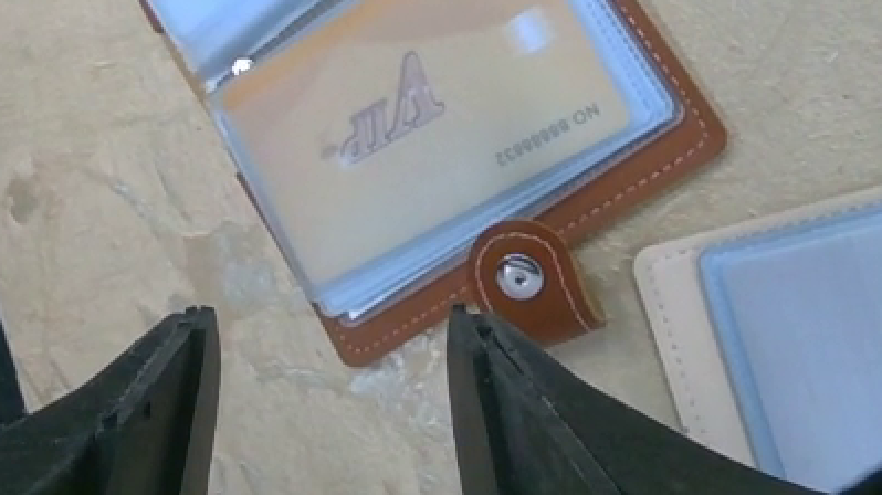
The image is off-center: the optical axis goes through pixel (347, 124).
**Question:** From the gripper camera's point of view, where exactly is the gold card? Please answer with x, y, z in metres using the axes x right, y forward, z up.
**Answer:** [0.022, 0.218, 0.008]

